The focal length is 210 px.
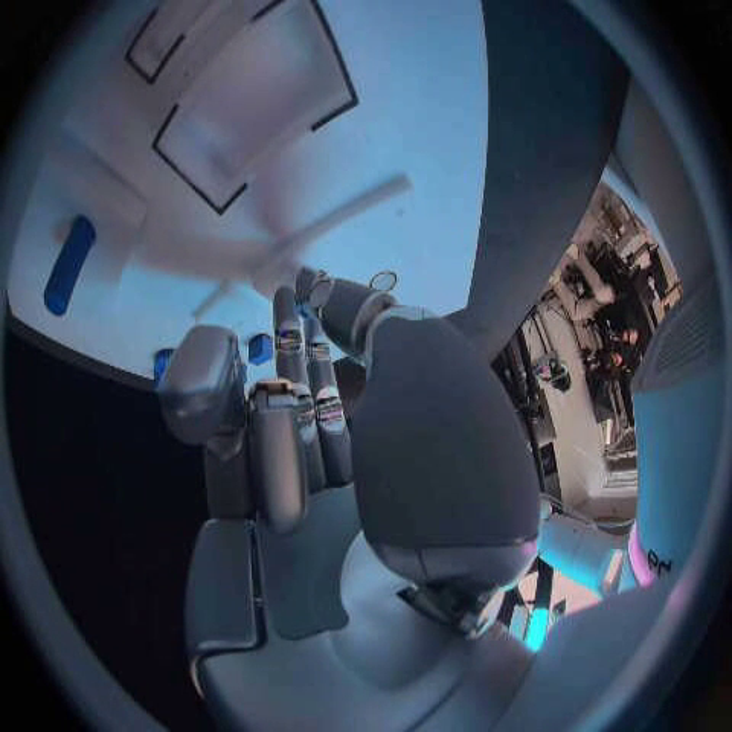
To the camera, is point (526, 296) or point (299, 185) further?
point (526, 296)

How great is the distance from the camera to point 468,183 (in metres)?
0.096

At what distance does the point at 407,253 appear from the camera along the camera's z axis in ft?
0.446

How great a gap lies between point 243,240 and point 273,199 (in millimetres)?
29

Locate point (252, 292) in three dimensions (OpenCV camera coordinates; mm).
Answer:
(-79, -42, 132)

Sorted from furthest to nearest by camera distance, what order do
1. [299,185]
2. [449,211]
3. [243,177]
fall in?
[449,211] > [299,185] > [243,177]

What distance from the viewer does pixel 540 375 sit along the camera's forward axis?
1128 mm

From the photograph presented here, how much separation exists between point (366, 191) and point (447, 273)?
10.3 centimetres

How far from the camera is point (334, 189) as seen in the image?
9.1cm

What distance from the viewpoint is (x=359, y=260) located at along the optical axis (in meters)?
0.129

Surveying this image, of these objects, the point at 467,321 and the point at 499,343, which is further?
the point at 499,343

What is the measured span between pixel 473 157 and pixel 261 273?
14.3 centimetres

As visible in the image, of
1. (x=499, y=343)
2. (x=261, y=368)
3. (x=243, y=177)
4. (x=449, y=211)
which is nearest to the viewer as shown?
(x=243, y=177)

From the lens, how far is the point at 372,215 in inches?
4.07

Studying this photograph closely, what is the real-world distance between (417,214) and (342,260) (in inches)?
2.09

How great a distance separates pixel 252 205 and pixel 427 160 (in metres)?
0.094

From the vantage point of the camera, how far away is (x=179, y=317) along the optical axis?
0.421 ft

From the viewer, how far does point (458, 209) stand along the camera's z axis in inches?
4.41

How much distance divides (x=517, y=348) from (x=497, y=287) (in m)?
0.419

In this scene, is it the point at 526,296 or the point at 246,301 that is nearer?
the point at 246,301

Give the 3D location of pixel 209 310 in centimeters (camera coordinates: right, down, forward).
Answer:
(-11.8, -3.4, 13.2)

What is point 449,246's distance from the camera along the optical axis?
0.454 feet

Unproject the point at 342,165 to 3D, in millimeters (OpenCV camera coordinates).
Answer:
(-9, -78, 81)
